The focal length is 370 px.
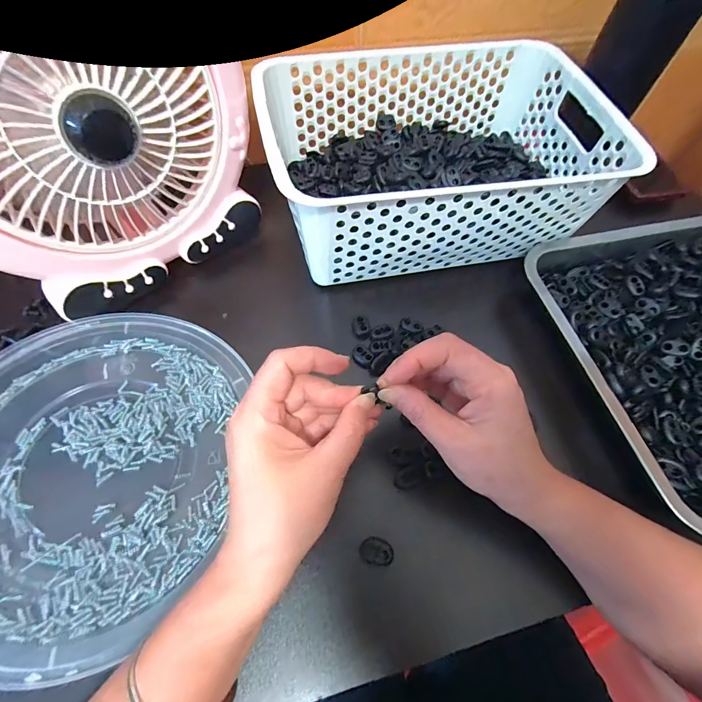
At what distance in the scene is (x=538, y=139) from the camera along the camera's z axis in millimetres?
428

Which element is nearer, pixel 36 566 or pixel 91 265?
pixel 36 566

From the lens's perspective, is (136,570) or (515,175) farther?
(515,175)

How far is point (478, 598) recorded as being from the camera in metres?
0.293

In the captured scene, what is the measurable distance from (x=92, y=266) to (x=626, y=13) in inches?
21.86

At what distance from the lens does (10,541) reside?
9.46 inches

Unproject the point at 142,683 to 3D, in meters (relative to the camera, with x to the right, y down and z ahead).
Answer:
(-0.095, 0.152, 0.167)

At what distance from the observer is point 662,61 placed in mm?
372

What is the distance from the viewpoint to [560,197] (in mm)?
310

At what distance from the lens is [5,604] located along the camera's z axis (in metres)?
0.223

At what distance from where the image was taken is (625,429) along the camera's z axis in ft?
0.883

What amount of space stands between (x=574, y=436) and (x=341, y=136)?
1.327ft

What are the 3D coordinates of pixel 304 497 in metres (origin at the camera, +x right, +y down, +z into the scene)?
(-0.023, 0.073, 0.182)

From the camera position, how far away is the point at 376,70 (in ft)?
1.281

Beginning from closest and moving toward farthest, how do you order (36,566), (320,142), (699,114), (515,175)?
(36,566) < (515,175) < (320,142) < (699,114)

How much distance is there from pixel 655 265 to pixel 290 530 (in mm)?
407

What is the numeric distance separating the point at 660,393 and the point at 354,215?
286 mm

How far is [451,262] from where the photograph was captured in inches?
14.50

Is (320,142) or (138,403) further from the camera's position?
(320,142)

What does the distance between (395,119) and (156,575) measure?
1.620 feet

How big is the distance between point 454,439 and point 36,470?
291 mm

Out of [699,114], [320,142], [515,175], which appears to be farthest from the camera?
[699,114]

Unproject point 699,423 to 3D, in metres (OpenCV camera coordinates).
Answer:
(0.281, 0.058, 0.295)
